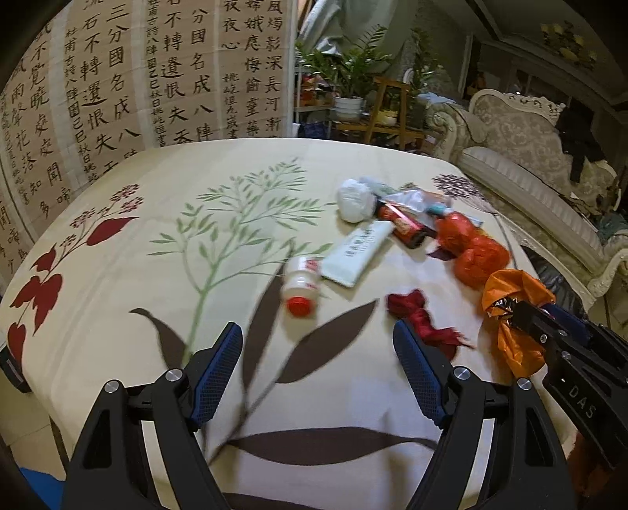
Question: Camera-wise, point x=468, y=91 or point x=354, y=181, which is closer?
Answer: point x=354, y=181

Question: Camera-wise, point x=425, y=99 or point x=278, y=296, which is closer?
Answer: point x=278, y=296

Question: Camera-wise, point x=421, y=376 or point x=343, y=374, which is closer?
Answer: point x=421, y=376

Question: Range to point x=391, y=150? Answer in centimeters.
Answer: 43.4 cm

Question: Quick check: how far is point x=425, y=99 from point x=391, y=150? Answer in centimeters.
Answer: 105.6 cm

